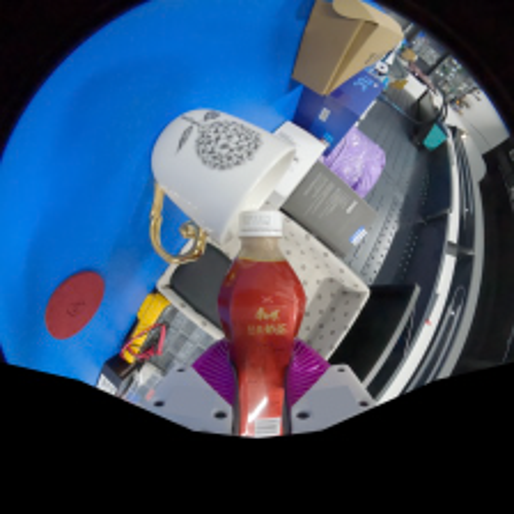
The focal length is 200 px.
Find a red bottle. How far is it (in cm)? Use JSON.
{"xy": [260, 301], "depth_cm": 9.2}
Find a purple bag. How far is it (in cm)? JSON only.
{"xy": [356, 159], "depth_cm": 41.6}
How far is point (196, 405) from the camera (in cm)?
6.1
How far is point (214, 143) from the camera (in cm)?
9.8
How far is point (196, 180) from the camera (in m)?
0.10
